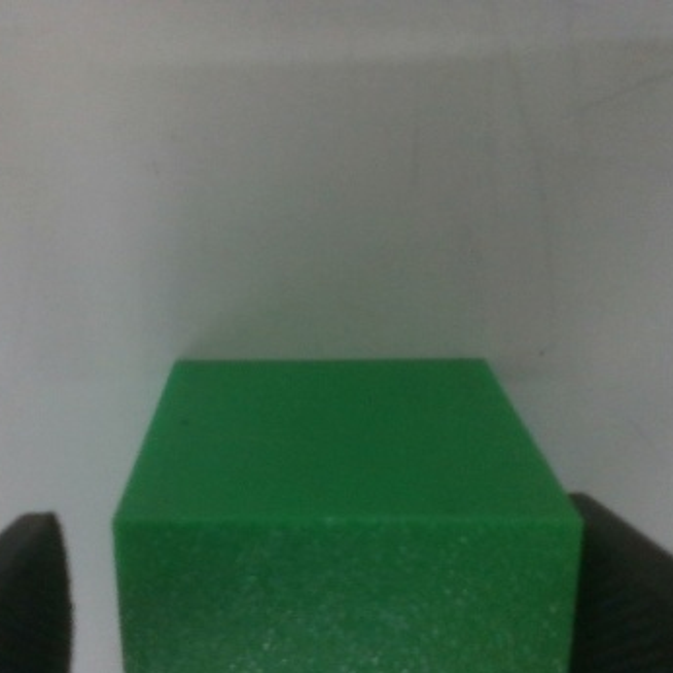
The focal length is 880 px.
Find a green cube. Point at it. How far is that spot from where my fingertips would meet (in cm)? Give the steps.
Where the fingertips would meet: pixel (310, 580), depth: about 11.9 cm
Green cube: pixel (349, 522), depth: about 9.6 cm
Forward = object depth - fingertip depth = 9.6 - 11.9 = -2.3 cm
Right of the fingertips: about 0.3 cm
Down from the fingertips: about -1.2 cm
Total distance = sqrt(forward^2 + right^2 + down^2) = sqrt((-2.3)^2 + 0.3^2 + (-1.2)^2) = 2.6 cm
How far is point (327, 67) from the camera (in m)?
0.125
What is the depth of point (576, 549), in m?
0.098
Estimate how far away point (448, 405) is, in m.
0.124
